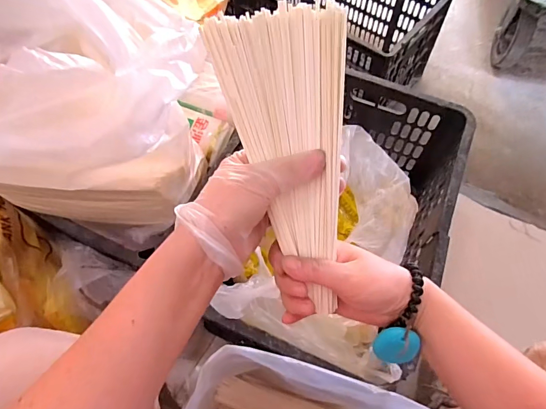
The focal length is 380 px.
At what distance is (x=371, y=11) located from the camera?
1.127 metres

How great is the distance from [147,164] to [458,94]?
103.1 cm

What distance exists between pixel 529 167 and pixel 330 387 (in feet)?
2.927

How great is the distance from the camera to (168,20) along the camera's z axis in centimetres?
39.3

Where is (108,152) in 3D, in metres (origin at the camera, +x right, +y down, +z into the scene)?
(-0.151, -0.048, 0.353)

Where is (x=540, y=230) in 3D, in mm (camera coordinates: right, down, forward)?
(609, 59, 839)

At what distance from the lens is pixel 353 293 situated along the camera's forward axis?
0.300 metres

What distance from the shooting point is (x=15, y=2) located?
1.332ft

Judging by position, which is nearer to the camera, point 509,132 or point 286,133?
point 286,133

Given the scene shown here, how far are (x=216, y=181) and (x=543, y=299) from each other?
0.834m

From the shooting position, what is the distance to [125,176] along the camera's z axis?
1.396 ft

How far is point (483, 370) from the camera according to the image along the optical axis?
279mm

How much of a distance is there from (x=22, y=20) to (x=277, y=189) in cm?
36.9

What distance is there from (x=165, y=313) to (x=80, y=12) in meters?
0.325

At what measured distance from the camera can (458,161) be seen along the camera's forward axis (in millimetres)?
600

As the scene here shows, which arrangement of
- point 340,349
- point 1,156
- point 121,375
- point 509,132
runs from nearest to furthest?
point 121,375 → point 1,156 → point 340,349 → point 509,132

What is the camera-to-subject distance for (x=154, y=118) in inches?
13.84

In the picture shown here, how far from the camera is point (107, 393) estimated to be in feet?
0.786

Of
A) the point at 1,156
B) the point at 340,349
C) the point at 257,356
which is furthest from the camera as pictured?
the point at 340,349

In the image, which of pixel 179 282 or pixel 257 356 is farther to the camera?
pixel 257 356

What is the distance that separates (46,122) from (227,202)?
184 millimetres

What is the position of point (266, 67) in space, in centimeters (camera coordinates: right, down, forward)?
(-0.5, -10.2, 28.0)

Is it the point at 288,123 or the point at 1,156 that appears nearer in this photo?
the point at 288,123
